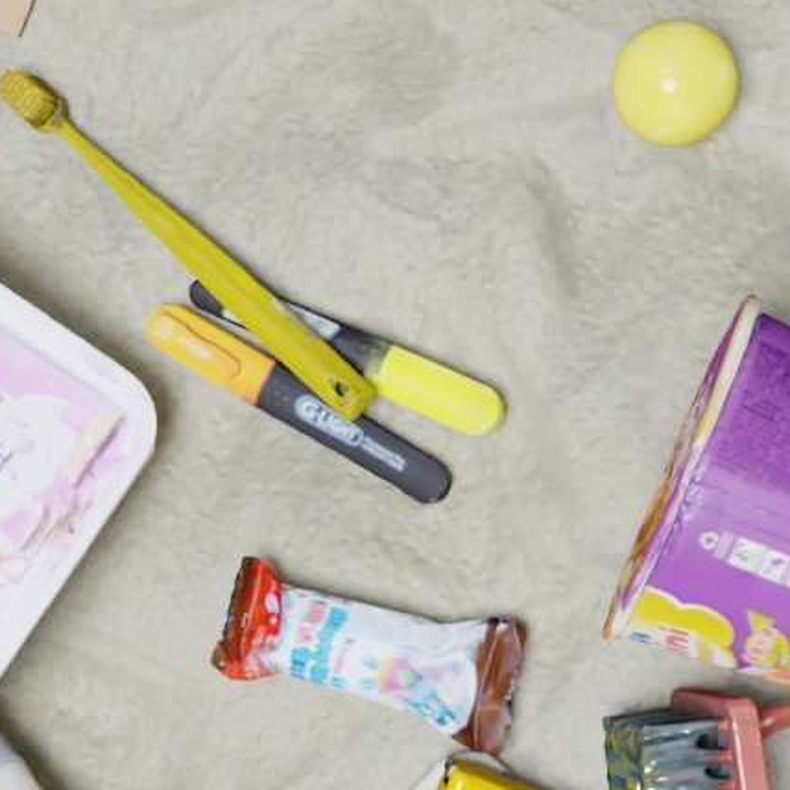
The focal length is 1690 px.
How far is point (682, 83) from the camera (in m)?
0.525
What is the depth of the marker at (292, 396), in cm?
58.8
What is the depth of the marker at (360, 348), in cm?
58.6
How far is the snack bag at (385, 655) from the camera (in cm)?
56.7
